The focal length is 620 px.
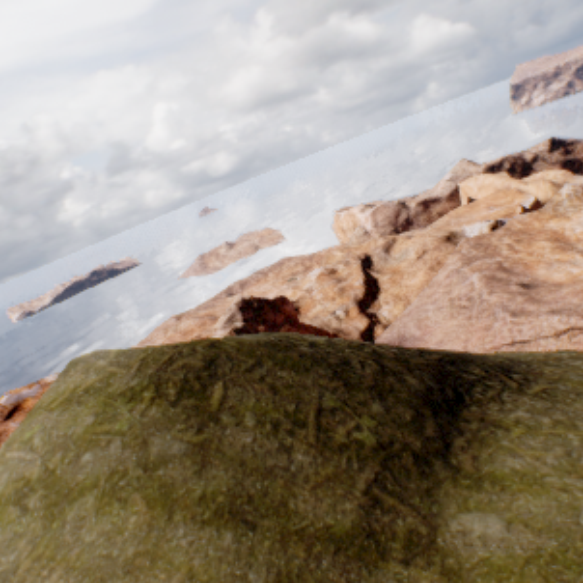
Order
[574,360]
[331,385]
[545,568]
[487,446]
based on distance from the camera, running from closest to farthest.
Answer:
[545,568] → [487,446] → [331,385] → [574,360]

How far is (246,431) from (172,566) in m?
4.00

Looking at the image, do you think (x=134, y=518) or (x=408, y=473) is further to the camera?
(x=408, y=473)

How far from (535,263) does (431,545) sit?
35.4m

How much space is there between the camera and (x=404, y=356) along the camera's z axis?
22010 millimetres

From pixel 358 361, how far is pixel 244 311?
55.8ft

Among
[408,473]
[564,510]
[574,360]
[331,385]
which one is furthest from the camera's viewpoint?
[574,360]

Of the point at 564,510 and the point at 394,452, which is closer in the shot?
the point at 564,510

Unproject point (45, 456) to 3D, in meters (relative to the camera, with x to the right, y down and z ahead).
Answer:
(-6.49, 4.33, 16.89)

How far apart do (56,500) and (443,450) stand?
9.78 metres

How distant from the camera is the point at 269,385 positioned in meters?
18.1

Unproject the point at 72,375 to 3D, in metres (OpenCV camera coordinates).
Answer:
(-6.88, 2.61, 19.90)

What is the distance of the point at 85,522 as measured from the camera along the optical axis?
14.8 meters

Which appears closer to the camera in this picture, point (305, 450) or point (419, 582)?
point (419, 582)

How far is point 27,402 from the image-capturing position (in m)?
37.5

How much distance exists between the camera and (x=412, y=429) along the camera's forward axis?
1711 cm

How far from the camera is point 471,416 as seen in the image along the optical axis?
18.4 meters

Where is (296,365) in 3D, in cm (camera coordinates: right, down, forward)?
(17, 226, 1927)

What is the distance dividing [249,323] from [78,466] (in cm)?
2059

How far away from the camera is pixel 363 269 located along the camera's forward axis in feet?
209

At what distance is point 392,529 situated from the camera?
13.7 meters

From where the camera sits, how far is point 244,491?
48.1ft

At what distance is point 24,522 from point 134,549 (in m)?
3.82
